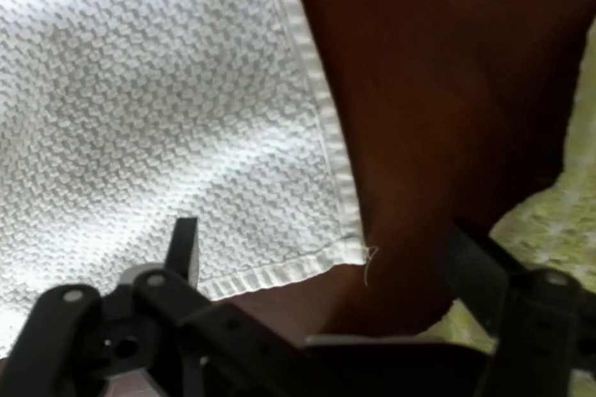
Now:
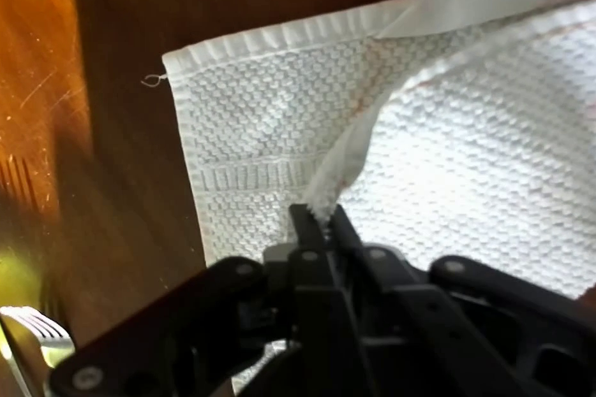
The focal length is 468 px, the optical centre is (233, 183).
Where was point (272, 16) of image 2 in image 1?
out of view
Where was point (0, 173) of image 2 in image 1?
out of view
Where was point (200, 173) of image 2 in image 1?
out of view
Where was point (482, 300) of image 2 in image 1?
on the gripper
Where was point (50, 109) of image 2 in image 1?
out of view
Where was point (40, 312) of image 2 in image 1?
out of view
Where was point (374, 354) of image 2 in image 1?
on the gripper
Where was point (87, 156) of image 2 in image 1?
out of view
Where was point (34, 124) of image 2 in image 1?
out of view
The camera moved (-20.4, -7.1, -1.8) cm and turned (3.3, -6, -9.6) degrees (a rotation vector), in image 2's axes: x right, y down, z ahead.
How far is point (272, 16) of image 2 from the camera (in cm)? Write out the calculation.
Match in image 1: out of view, so can't triangulate
Depth ~ 20.4 cm
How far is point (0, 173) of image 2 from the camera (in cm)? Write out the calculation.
Match in image 1: out of view, so can't triangulate
Depth ~ 27.7 cm
